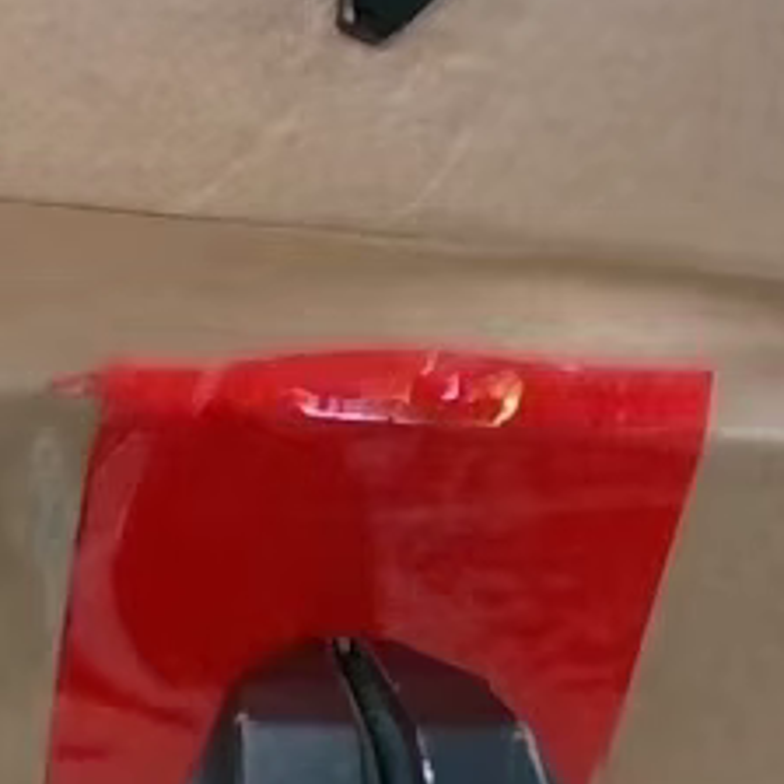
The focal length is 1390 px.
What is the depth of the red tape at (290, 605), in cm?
10.4
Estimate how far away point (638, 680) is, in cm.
10.7
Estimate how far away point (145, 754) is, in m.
0.103
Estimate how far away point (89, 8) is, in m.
0.151
